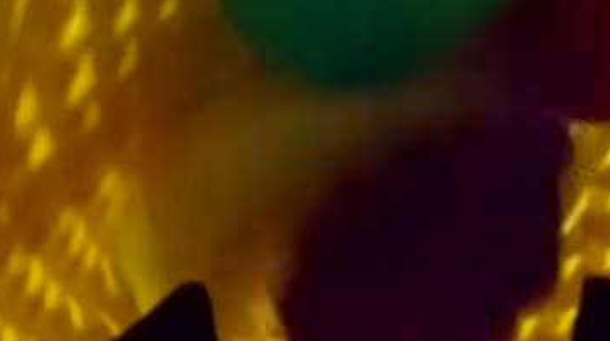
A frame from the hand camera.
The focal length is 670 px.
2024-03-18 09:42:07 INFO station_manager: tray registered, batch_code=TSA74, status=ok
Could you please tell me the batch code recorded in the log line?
The batch code is TSA74.
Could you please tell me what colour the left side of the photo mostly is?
It is mostly golden yellow.
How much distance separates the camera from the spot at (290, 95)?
18.2 centimetres
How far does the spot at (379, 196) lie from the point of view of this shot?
18.3 centimetres
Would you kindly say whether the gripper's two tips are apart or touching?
The two tips are apart.
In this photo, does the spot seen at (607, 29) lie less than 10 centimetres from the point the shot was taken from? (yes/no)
no
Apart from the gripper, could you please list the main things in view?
Rounded green shape, dark purple object, yellow patterned surface, dark red area
